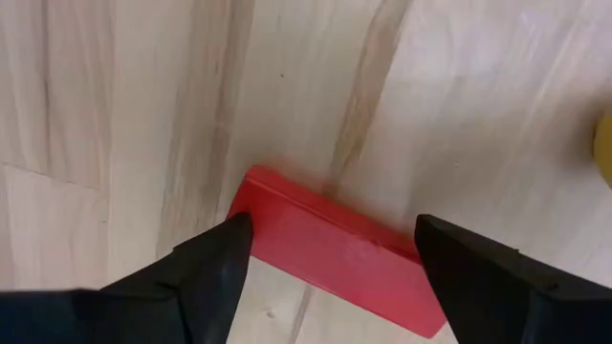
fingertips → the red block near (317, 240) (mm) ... 14
